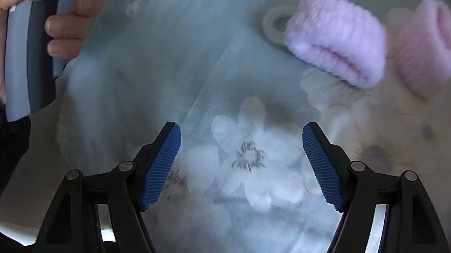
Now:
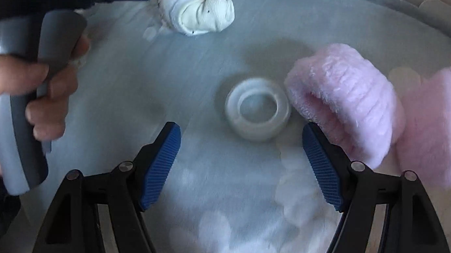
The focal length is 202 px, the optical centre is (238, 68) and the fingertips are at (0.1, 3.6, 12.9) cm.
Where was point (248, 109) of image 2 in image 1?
[278, 24]
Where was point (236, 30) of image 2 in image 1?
out of view
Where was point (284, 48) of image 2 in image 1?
out of view
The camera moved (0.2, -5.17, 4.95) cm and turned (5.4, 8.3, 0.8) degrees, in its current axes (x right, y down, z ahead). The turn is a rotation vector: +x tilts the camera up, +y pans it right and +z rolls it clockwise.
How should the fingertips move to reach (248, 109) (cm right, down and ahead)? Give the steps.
In image 1: (278, 24)
Lens distortion: small
Without the rotation = (278, 24) rotated by (-5.4, -8.3, -0.8) degrees = (247, 44)
Shift in y = 44 - 109 = -65 px
Pixels from centre = 44 - 68 = -24 px
Depth = (focal length * move down - pixels from centre * move ahead) / shift = (202 * (-5.17) - (-24) * 4.95) / (-65) = (-1044.34 - (-118.8)) / (-65) = -925.54 / (-65) = 14.2 cm
Right of the camera = (x - centre x) * depth / focal length = (248 - 238) * 14.2 / 202 = 0.7 cm
Down from the camera = (y - centre y) * depth / focal length = (109 - 68) * 14.2 / 202 = 2.9 cm
From the fingertips = (right, down, depth) - fingertips = (0.7, 2.9, 14.2) - (0.1, 3.6, 12.9) = (0.6, -0.7, 1.3) cm
If I closed now, would that point be between the fingertips? maybe
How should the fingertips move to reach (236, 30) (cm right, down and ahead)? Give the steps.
In image 1: out of view, so can't triangulate
Depth: about 19.1 cm
Right of the camera = (x - centre x) * depth / focal length = (236 - 238) * 19.1 / 202 = -0.2 cm
Down from the camera = (y - centre y) * depth / focal length = (30 - 68) * 19.1 / 202 = -3.6 cm
From the fingertips = (right, down, depth) - fingertips = (-0.2, -3.6, 19.1) - (0.1, 3.6, 12.9) = (-0.3, -7.2, 6.2) cm
If I closed now, would that point be between the fingertips? no
